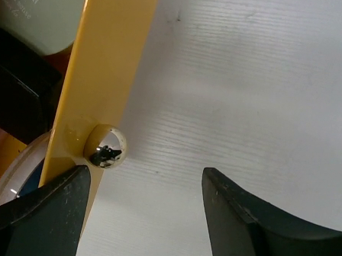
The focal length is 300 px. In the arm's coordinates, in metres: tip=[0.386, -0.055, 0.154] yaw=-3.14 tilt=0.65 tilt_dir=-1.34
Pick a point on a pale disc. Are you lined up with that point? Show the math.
Pale disc: pixel (18, 179)
Spot straight below the gripper: (175, 120)
Offset right in the image ≈ -0.064 m
Offset up in the image ≈ -0.005 m
Image right, in the arm's axes = (cos(yaw), sin(yaw)) = (cos(-3.14), sin(-3.14)) = (-1.000, -0.002)
Image up, in the arm's axes = (-sin(yaw), cos(yaw)) = (0.002, -1.000)
Move = offset right · image right + offset up · image up = -0.064 · (-1.000, -0.002) + (-0.005) · (0.002, -1.000) = (0.064, 0.005) m
New position = tip + move = (0.386, -0.055) + (0.064, 0.005) = (0.450, -0.050) m
Length of the move = √(0.064² + 0.005²) = 0.064 m
Lined up (within 0.02 m)? 0.064 ≥ 0.02, so no
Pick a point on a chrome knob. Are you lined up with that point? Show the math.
Chrome knob: pixel (105, 146)
Spot straight below the gripper: (175, 120)
Offset right in the image ≈ -0.018 m
Offset up in the image ≈ 0.014 m (measured parallel to the ground, though from here the point appears below the landing spot)
Image right, in the arm's axes = (cos(yaw), sin(yaw)) = (cos(-3.14), sin(-3.14)) = (-1.000, -0.002)
Image up, in the arm's axes = (-sin(yaw), cos(yaw)) = (0.002, -1.000)
Move = offset right · image right + offset up · image up = -0.018 · (-1.000, -0.002) + 0.014 · (0.002, -1.000) = (0.018, -0.014) m
New position = tip + move = (0.386, -0.055) + (0.018, -0.014) = (0.404, -0.069) m
Length of the move = √(0.018² + (-0.014)²) = 0.023 m
Lined up (within 0.02 m)? 0.023 ≥ 0.02, so no
